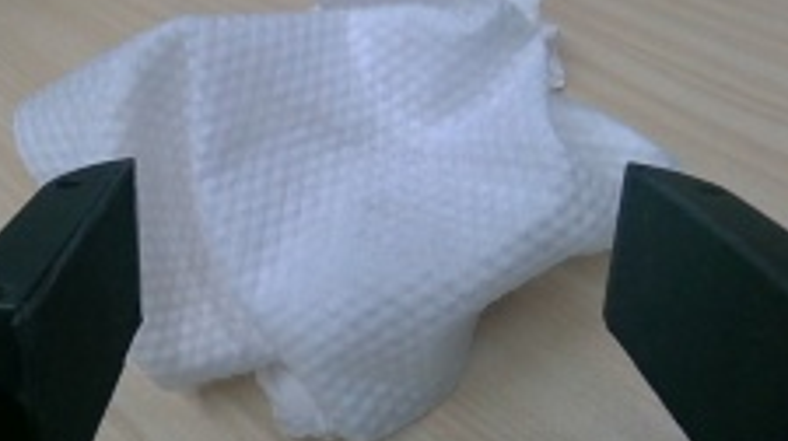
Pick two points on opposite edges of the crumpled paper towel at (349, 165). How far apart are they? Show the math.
Physical size ≈ 8.3 cm
Opposite edges: (263, 15), (465, 368)
Size in pixels = √((465 - 263)² + (368 - 15)²) = 407 px
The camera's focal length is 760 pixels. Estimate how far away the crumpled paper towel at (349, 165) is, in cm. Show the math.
Depth = focal length · physical size / size in pixels = 760 · 8.3 / 407 = 15.5 cm
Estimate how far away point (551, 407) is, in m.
0.15
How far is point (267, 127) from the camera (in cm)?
16.0
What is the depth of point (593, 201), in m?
0.14
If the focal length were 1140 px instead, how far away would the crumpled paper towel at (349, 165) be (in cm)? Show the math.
Depth = focal length · physical size / size in pixels = 1140 · 8.3 / 407 = 23.2 cm
